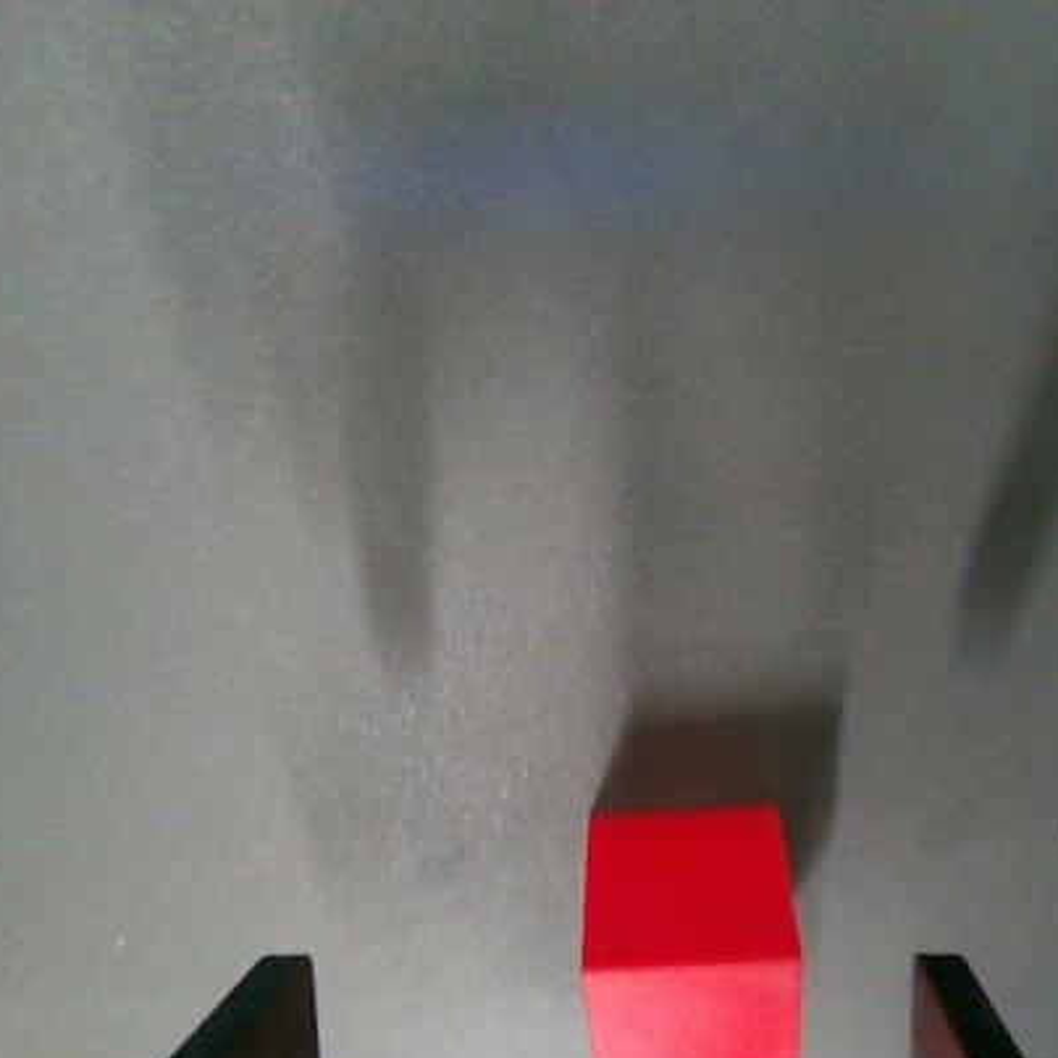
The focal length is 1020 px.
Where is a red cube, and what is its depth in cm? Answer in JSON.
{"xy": [691, 933], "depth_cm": 16.4}
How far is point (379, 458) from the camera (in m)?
0.15
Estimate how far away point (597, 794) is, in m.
0.19
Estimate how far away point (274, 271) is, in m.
0.14
